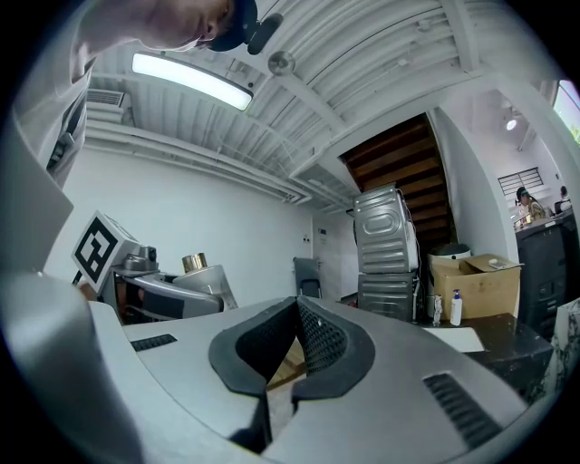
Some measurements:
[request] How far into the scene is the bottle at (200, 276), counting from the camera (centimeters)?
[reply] I'd estimate 13.1 cm.
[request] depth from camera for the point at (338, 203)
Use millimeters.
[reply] About 2870 mm.
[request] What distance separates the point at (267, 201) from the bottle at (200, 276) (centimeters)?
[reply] Around 239.4 cm.
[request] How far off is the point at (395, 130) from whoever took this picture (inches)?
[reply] Its depth is about 47.9 in.
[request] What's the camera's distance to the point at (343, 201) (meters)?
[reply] Somewhere near 2.875 m.
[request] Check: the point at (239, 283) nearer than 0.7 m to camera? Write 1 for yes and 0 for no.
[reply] 0
